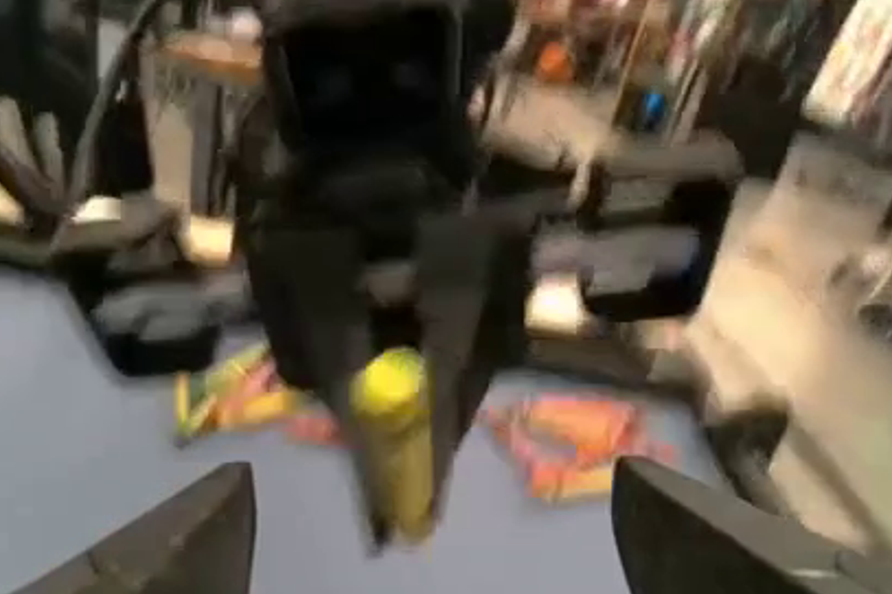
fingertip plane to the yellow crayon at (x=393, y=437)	0.036 meters
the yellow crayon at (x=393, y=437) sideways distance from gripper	Left: 0.005 meters
